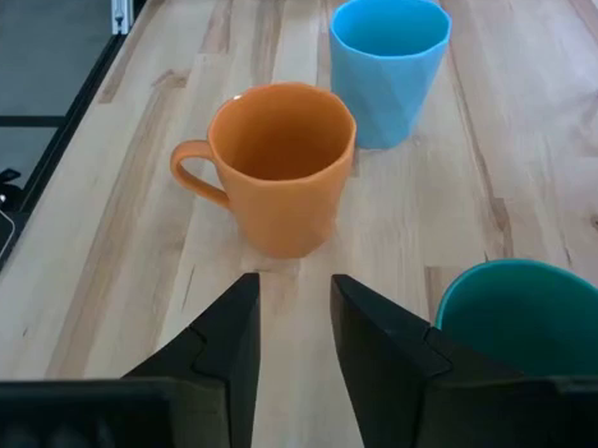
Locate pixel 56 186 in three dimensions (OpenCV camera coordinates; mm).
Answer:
(-213, -33, 346)

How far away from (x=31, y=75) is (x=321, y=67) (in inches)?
72.75

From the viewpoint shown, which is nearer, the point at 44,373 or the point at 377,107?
the point at 44,373

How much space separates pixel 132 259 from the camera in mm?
305

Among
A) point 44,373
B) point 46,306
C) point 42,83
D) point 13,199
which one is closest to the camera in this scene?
point 44,373

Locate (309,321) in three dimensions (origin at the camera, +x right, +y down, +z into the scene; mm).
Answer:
(7, 65, 277)

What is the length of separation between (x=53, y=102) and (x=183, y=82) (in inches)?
60.60

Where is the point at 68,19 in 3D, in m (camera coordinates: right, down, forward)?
(-1.166, -1.035, 1.987)

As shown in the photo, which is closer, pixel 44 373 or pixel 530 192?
pixel 44 373

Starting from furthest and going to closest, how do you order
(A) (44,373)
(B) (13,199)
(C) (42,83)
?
(C) (42,83) → (B) (13,199) → (A) (44,373)

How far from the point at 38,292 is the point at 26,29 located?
2.272 metres

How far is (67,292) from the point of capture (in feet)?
0.951

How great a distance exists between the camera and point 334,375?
258mm

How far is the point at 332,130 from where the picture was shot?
265mm

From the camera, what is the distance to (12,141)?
1.505 metres

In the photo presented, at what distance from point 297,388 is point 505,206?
0.685 feet

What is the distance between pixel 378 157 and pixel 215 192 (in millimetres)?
149

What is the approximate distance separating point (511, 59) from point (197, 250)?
1.198ft

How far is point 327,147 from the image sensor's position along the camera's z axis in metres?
0.278

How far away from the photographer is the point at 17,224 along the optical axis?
31.4 cm

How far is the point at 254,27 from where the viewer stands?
0.478m

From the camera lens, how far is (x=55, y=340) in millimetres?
270

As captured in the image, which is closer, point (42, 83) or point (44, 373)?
point (44, 373)
